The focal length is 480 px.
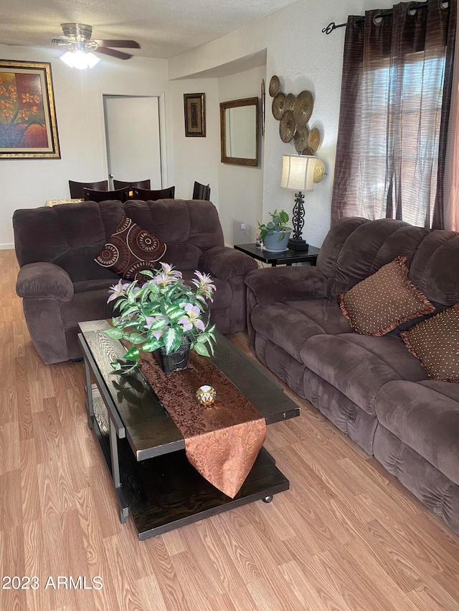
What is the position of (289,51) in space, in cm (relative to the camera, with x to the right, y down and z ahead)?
(50, -211, 397)

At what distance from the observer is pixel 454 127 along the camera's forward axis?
258 centimetres

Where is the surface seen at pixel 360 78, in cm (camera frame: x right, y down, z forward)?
(88, -153, 322)

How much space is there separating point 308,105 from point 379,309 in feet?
6.63

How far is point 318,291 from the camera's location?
3.15 m

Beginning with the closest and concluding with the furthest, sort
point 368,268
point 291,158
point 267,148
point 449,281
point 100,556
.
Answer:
point 100,556
point 449,281
point 368,268
point 291,158
point 267,148

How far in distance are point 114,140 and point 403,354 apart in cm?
540

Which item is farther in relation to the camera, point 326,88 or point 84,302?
point 326,88

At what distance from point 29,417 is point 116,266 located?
4.23 ft

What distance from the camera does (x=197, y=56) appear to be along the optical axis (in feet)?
18.4

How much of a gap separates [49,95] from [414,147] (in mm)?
4859

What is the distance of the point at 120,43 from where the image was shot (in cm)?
532

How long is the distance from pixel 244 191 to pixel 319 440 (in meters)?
4.06

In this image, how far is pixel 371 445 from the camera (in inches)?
84.0

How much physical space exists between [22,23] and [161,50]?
1.71m

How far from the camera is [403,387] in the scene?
1.97m

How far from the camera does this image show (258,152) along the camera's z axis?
5324mm

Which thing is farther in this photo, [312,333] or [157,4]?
[157,4]

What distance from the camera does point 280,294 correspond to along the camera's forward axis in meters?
3.06

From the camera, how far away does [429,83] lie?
8.89ft

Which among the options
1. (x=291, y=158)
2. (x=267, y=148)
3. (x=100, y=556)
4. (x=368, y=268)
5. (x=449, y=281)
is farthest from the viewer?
(x=267, y=148)

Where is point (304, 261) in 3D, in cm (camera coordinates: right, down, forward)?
(58, -34, 373)

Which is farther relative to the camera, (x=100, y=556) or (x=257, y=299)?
(x=257, y=299)
